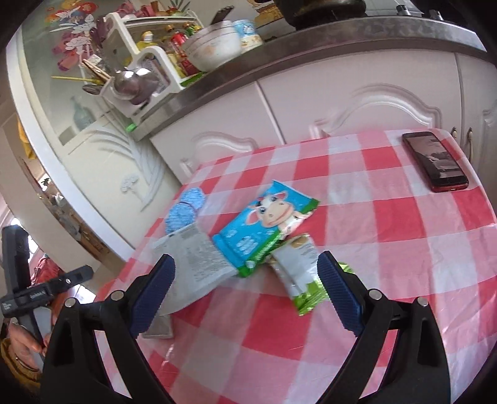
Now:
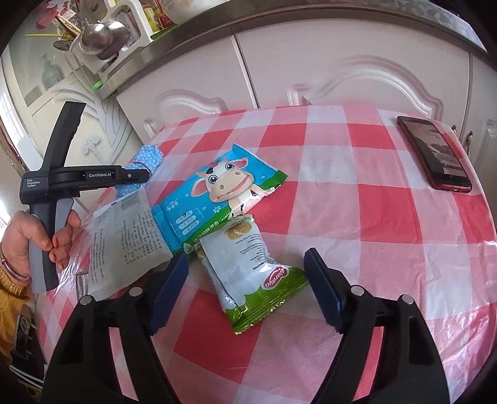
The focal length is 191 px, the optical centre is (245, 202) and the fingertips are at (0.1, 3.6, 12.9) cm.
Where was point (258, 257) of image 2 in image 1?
[314, 256]
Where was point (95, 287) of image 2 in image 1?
[168, 303]
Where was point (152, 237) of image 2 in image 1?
[217, 259]
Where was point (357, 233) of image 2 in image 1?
[375, 237]
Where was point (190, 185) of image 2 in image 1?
[244, 216]
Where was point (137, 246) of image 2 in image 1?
[206, 267]
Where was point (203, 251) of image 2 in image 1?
[274, 259]
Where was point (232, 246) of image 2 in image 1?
[295, 252]
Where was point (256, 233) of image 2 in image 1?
[311, 242]
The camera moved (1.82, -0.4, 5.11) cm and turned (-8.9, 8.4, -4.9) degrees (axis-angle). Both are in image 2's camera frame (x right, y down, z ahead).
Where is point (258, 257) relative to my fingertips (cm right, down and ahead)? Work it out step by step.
In image 1: (314, 256)
Lens distortion: too large to triangulate
Estimated depth ≈ 10.5 cm
Right of the camera = (x - centre x) × depth / focal length = (258 - 245) × 10.5 / 191 = 0.7 cm
Down from the camera = (y - centre y) × depth / focal length = (257 - 202) × 10.5 / 191 = 3.0 cm
From the fingertips = (right, down, depth) - fingertips = (0.7, 3.0, 10.5) - (0.1, 3.6, 12.9) = (0.6, -0.6, -2.4) cm
Between the fingers? maybe
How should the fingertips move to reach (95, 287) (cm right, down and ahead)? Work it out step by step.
In image 1: (168, 303)
Lens distortion: too large to triangulate
Estimated depth ≈ 11.6 cm
Right of the camera ≈ -13.2 cm
Down from the camera ≈ 7.5 cm
From the fingertips = (right, down, depth) - fingertips = (-13.2, 7.5, 11.6) - (0.1, 3.6, 12.9) = (-13.3, 3.9, -1.3) cm
Between the fingers? no
